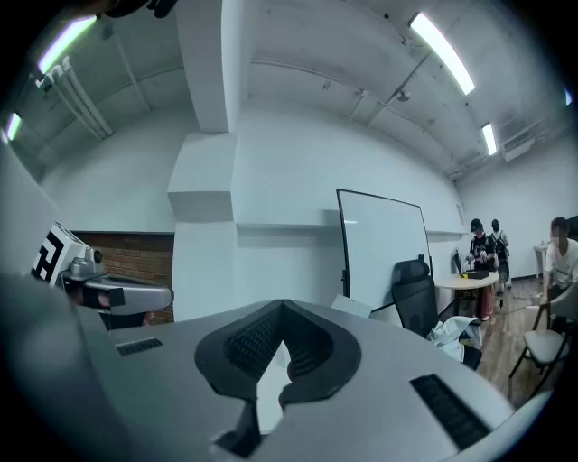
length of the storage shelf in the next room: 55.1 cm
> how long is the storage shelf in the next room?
55.1 cm
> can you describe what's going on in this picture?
it's a wide fisheye view of a white-walled room with a high ceiling and long strip lights, with a dark gripper over a pale surface up front. there's a whiteboard and a dark office chair past it, and a few people off to the right. on the left there's a grey device with a black-and-white marker near a patch of brown brick-like wall.
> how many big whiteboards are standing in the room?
just one
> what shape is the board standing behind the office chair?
it's a flat rectangle with a thin dark frame.
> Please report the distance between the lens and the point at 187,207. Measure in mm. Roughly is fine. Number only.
728
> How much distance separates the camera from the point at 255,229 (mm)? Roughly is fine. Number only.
1050
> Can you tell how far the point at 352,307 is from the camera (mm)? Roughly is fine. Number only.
670
